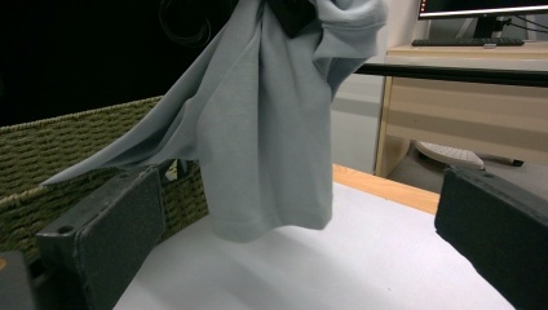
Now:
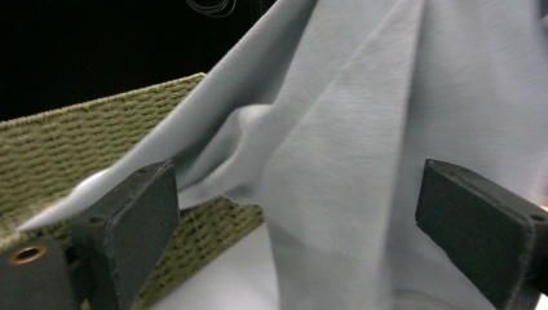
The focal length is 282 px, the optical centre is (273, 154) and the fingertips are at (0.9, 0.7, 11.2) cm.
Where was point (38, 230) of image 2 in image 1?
[54, 185]
